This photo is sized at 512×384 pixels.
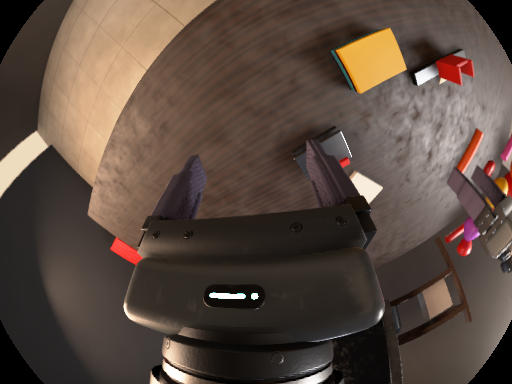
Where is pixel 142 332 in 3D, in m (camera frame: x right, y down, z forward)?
(-1.125, 1.392, 1.033)

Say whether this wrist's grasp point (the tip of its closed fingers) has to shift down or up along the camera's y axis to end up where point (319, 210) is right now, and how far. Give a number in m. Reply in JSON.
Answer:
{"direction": "down", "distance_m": 0.036}

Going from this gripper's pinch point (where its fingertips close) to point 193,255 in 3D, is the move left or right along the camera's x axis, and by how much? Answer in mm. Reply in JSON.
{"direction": "left", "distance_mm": 21}

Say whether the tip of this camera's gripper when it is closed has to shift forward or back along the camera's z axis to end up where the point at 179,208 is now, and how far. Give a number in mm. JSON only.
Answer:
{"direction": "back", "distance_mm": 44}

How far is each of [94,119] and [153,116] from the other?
1313 mm

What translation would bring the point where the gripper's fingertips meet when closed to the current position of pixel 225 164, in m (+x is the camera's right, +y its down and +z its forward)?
(-0.060, -0.028, 0.198)

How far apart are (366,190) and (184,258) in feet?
1.465

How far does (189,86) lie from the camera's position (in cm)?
24.2

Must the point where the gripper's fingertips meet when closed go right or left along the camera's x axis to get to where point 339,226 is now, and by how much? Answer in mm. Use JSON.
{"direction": "right", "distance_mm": 34}

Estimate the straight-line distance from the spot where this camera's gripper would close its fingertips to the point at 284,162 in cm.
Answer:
20.6

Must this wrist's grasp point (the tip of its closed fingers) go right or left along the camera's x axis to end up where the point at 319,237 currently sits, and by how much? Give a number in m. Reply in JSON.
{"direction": "right", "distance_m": 0.025}

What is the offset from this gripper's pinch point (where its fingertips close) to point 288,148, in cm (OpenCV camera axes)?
(6.6, -5.6, 17.3)

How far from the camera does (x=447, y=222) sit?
54.5cm

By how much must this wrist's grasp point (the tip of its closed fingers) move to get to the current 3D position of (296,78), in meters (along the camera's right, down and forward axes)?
(0.069, -0.157, 0.084)

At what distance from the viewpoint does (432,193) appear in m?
0.398

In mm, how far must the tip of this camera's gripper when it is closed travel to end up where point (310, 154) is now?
50

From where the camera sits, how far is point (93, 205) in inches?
17.59

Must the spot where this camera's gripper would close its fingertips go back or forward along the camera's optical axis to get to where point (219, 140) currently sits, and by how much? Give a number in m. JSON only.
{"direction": "forward", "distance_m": 0.162}

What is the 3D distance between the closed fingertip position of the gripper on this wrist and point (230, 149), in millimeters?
189

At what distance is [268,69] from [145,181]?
0.376 metres
